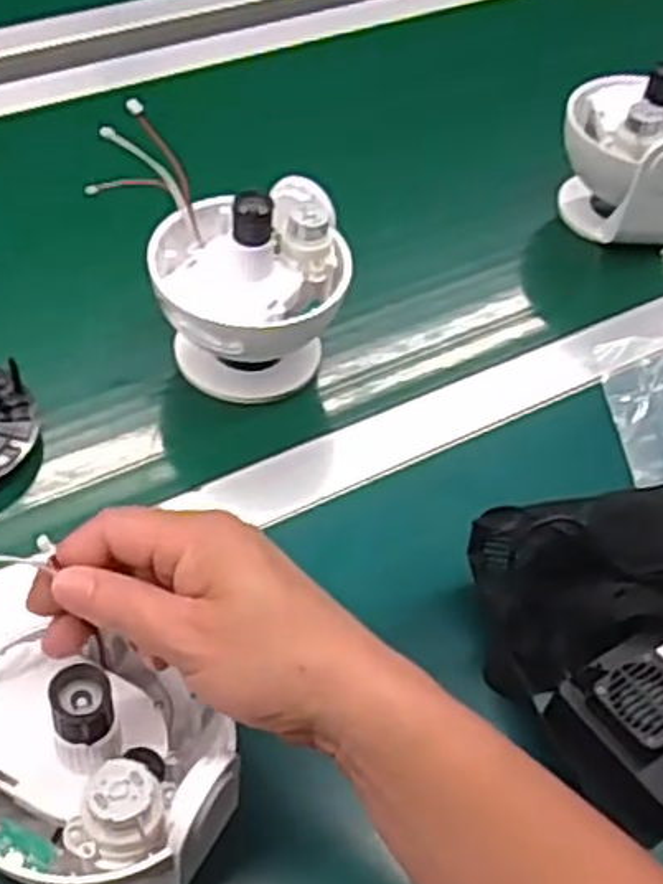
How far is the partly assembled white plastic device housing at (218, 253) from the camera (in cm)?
61.3
